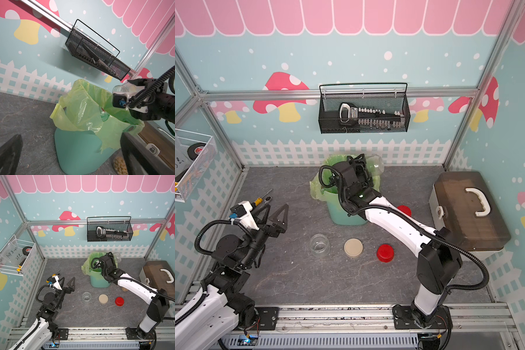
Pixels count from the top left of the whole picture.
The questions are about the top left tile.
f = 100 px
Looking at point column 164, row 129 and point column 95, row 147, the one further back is point column 164, row 129.
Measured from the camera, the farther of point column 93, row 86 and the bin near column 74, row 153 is point column 93, row 86.
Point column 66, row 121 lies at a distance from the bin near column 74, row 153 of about 4 in.
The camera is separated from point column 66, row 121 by 10 in.
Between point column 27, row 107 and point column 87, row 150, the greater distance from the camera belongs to point column 27, row 107.
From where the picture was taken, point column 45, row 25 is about 17 in away.
